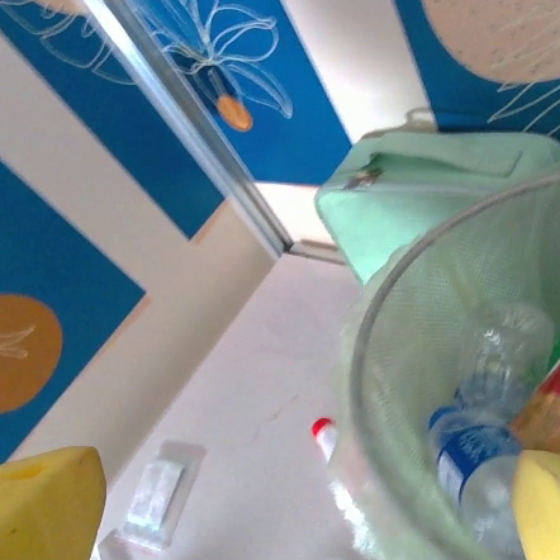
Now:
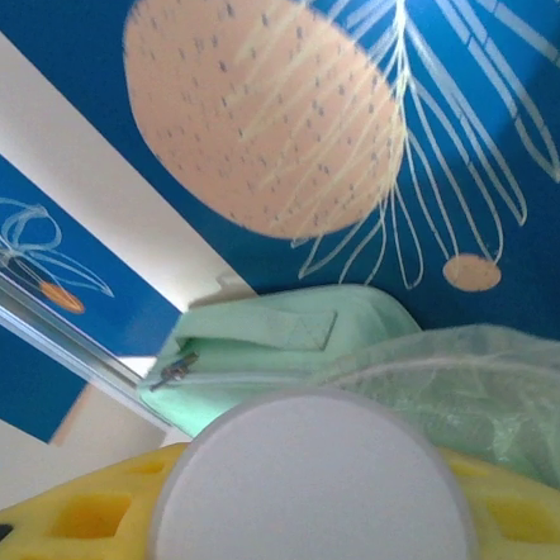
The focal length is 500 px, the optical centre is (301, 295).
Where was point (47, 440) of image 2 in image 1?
[190, 236]
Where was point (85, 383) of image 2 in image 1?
[223, 199]
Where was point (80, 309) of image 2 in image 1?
[245, 127]
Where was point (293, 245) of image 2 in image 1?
[500, 89]
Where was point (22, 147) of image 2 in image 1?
out of view
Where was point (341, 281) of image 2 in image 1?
[526, 129]
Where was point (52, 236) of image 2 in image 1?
[264, 49]
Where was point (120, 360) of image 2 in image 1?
[256, 185]
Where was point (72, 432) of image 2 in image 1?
[207, 237]
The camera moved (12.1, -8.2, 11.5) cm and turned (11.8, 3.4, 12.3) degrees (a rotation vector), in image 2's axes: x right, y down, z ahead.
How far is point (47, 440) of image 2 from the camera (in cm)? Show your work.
Same point in image 1: (190, 236)
Lens distortion: small
Corrected for the turn = (190, 236) rotated by (-11.8, -3.4, -12.3) degrees = (159, 367)
Disparity in x = 159 - 47 = 112 px
Pixels from centre = 159 - 301 = -142 px
Depth = (focal length · move right - pixels from centre · move ahead) / disparity = (500 · 12.1 - (-142) · 11.5) / 112 = (6050 - (-1633)) / 112 = 7683 / 112 = 68.6 cm
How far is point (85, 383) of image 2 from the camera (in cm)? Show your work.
Same point in image 1: (223, 199)
Lens distortion: small
Corrected for the turn = (223, 199) rotated by (-11.8, -3.4, -12.3) degrees = (186, 324)
Disparity in x = 186 - 85 = 101 px
Pixels from centre = 186 - 301 = -115 px
Depth = (focal length · move right - pixels from centre · move ahead) / disparity = (500 · 12.1 - (-115) · 11.5) / 101 = (6050 - (-1322.5)) / 101 = 7372.5 / 101 = 73.0 cm
